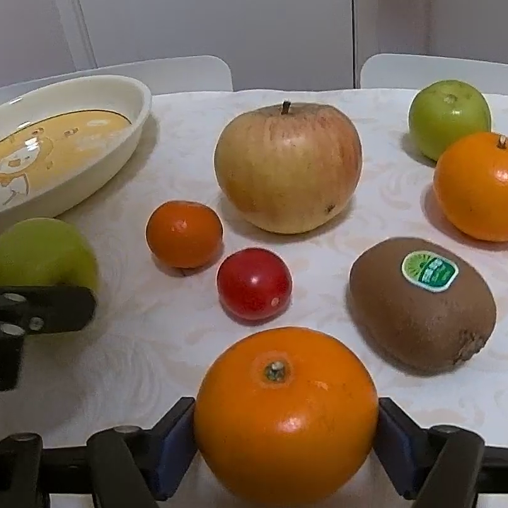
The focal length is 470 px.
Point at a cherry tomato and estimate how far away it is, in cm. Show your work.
Position in the image: (254, 283)
Opposite edges: (218, 293), (292, 279)
Span in pixels = sqrt((292 - 218)**2 + (293 - 279)**2) = 75 px
Physical span ~ 3.2 cm
Depth = focal length * physical span / span in pixels = 470 * 3.2 / 75 = 20.1 cm
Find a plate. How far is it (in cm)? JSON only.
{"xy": [125, 91], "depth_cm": 33.6}
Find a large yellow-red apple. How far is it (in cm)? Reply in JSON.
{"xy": [289, 167], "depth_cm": 20.0}
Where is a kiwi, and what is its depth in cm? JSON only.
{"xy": [421, 305], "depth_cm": 16.4}
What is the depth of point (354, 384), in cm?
12.2
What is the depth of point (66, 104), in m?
0.361
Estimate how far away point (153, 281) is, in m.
0.228
